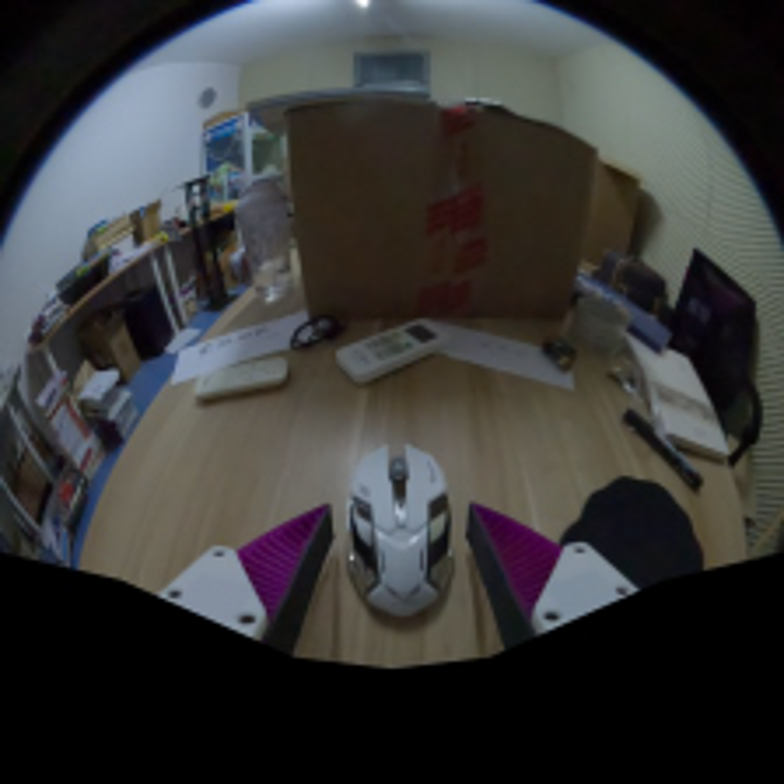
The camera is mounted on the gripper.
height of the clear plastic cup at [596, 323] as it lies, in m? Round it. Its top is 0.05 m up.
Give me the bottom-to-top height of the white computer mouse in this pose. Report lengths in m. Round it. I'd say 0.04 m.
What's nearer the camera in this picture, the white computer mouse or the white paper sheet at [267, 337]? Pretty sure it's the white computer mouse.
